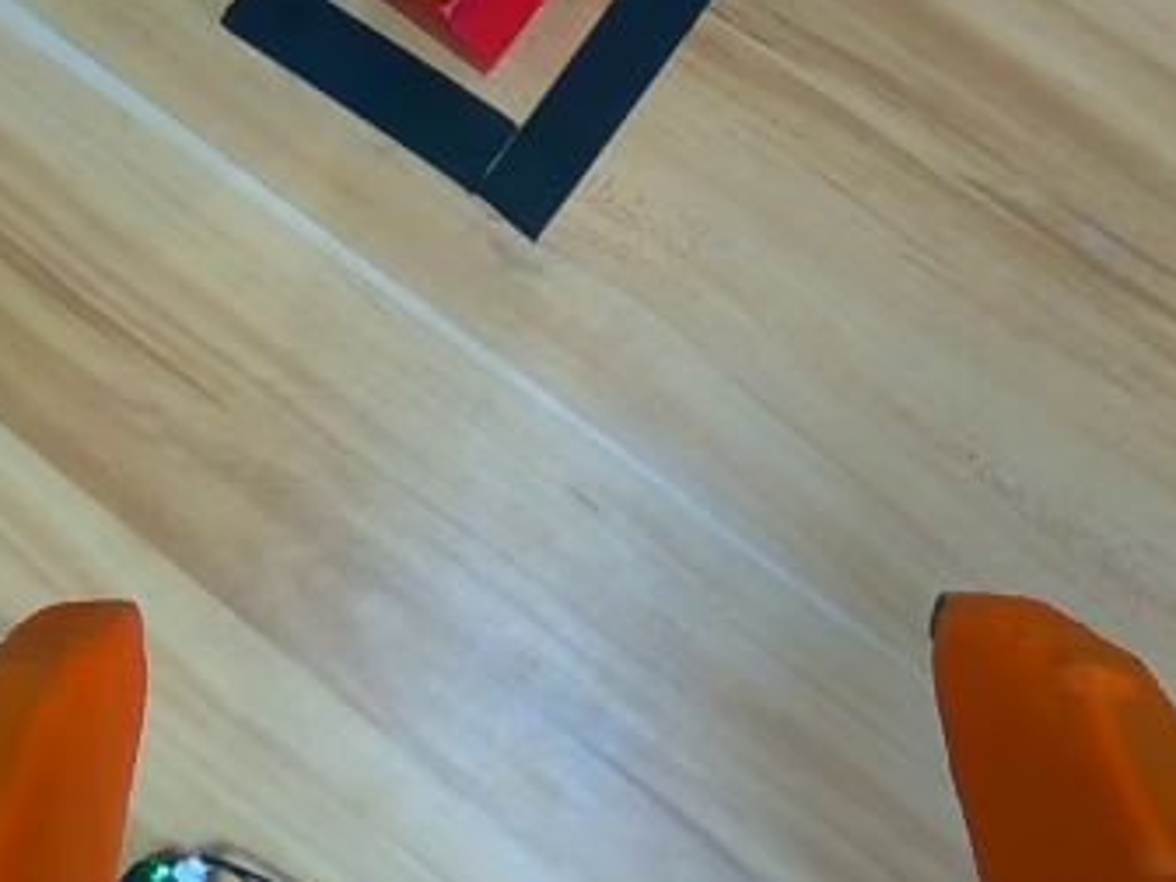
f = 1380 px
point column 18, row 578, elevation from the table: 0.0 inches.
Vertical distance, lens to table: 13.0 inches.
